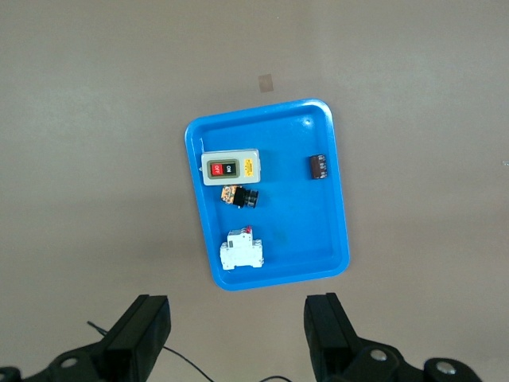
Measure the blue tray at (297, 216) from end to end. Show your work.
True size ≈ 32.9 cm
Edge pixels: (255, 108), (284, 282)
Size in pixels = √((284 − 255)² + (282 − 108)²) = 176 px
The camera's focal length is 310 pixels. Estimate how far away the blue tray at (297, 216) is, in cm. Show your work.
Depth = focal length × true size ÷ size in pixels = 310 × 32.9 ÷ 176 = 57.9 cm
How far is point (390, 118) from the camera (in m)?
0.562
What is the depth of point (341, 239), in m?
0.576
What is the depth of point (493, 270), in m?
0.609
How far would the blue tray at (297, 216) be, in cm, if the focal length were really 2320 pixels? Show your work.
Depth = focal length × true size ÷ size in pixels = 2320 × 32.9 ÷ 176 = 433.7 cm
